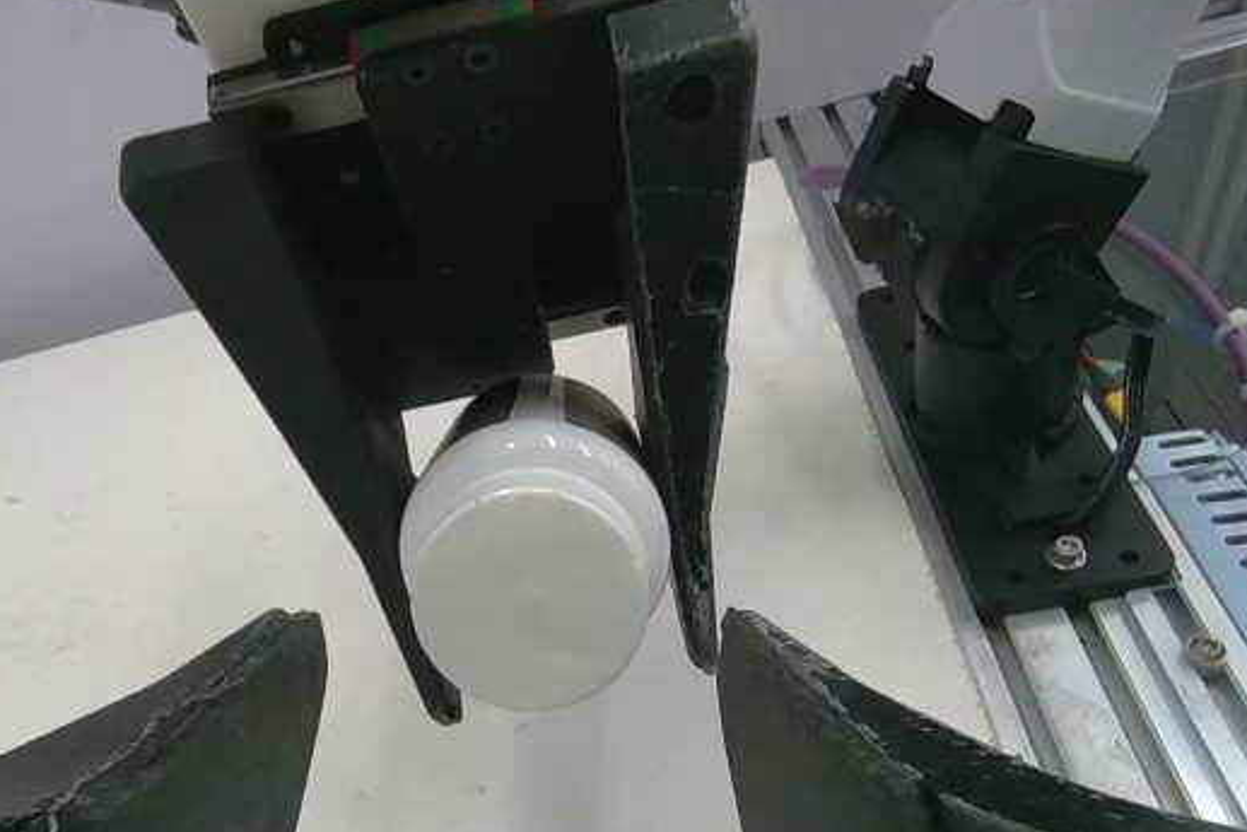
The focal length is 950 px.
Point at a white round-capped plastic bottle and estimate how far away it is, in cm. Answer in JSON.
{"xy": [531, 524], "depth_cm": 14.7}
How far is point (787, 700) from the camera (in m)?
0.110
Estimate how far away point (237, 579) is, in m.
0.478
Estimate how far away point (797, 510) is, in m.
0.408
